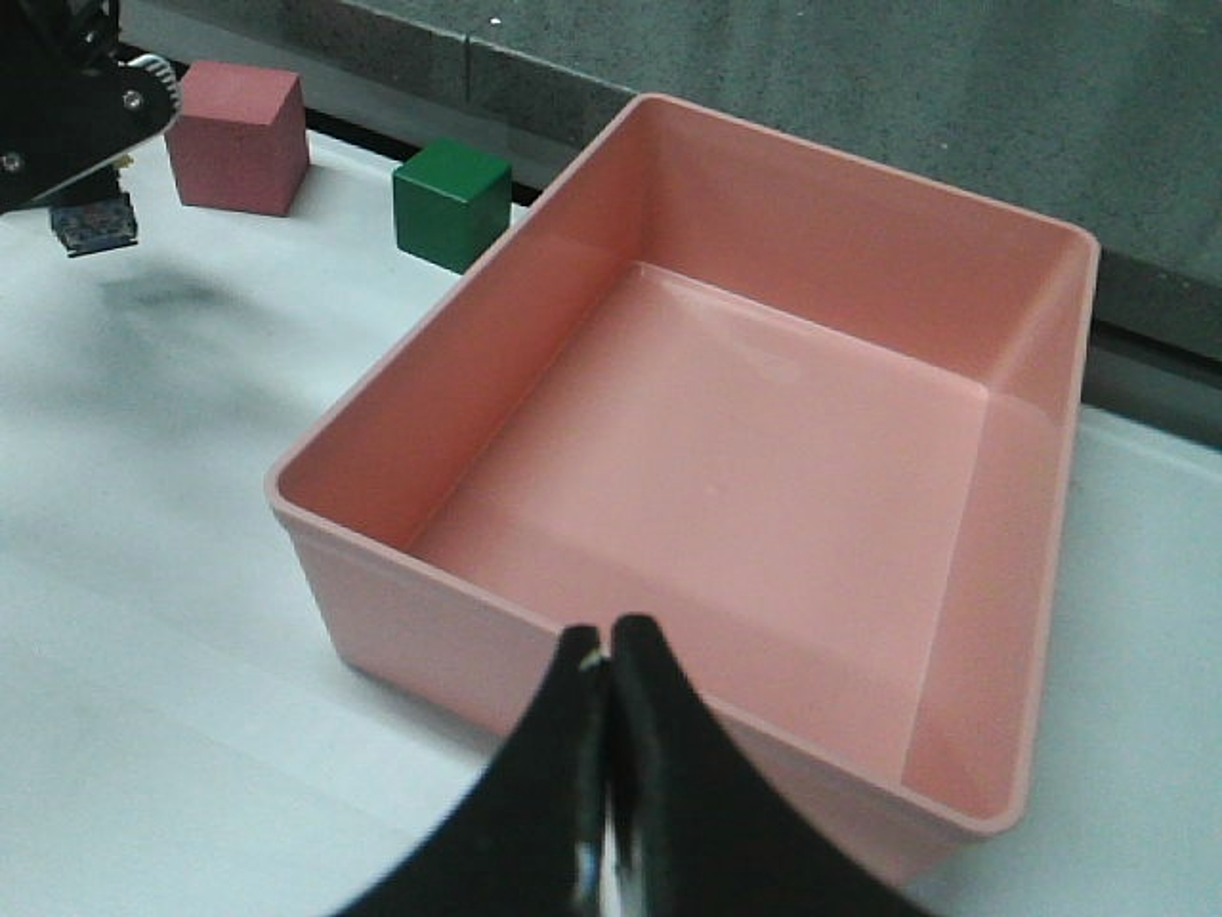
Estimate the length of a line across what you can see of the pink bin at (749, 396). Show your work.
Actual size ≈ 23.8 cm
Opposite edges: (380, 362), (1053, 576)
Apparent size = √((1053 − 380)² + (576 − 362)²) = 706 px
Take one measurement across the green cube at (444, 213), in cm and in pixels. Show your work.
Actual size ≈ 6.6 cm
Opposite edges: (428, 259), (469, 148)
Apparent size = √((469 − 428)² + (259 − 148)²) = 118 px
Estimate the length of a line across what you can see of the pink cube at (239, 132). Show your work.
Actual size ≈ 8.0 cm
Opposite edges: (230, 208), (248, 66)
Apparent size = √((248 − 230)² + (208 − 66)²) = 143 px
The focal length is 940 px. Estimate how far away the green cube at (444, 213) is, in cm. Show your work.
Depth = focal length × actual size ÷ apparent size = 940 × 6.6 ÷ 118 = 52.6 cm
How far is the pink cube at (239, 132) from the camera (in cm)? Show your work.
Depth = focal length × actual size ÷ apparent size = 940 × 8.0 ÷ 143 = 52.6 cm
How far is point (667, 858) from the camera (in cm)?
6.8
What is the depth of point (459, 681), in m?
0.327
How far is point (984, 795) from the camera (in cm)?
27.1
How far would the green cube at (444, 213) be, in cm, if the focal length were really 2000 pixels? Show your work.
Depth = focal length × actual size ÷ apparent size = 2000 × 6.6 ÷ 118 = 111.9 cm
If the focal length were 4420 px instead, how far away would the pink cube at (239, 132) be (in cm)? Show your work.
Depth = focal length × actual size ÷ apparent size = 4420 × 8.0 ÷ 143 = 247.3 cm
